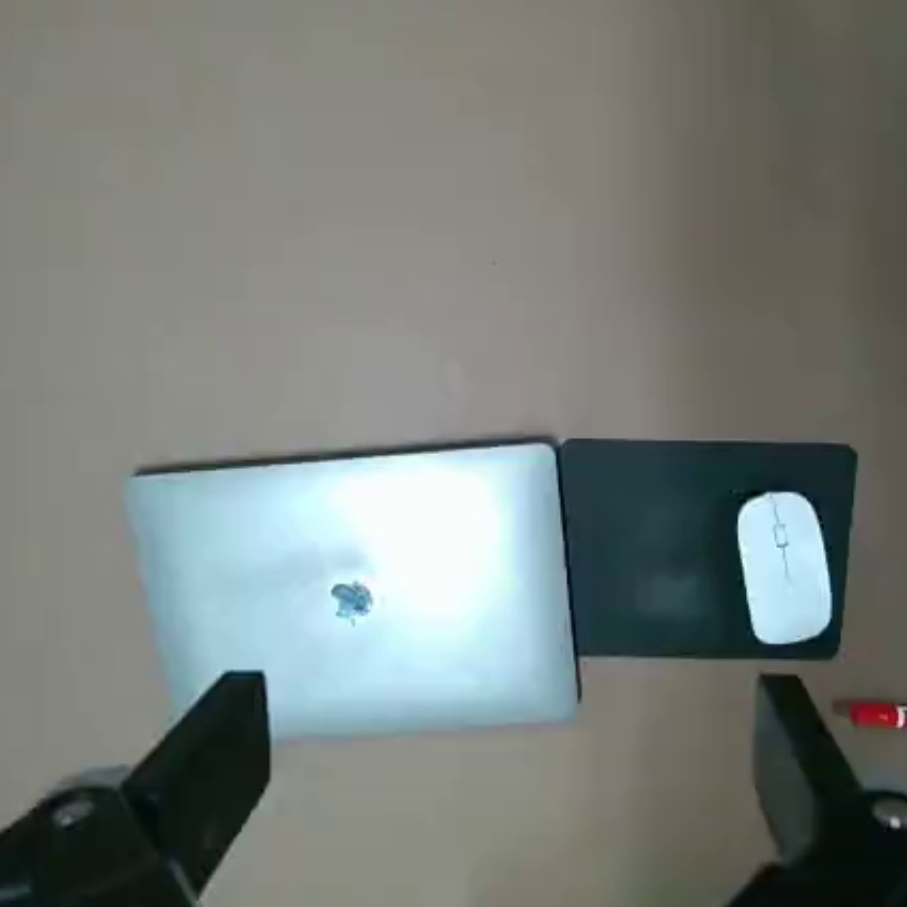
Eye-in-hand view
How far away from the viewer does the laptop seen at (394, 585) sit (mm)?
About 596 millimetres from the camera.
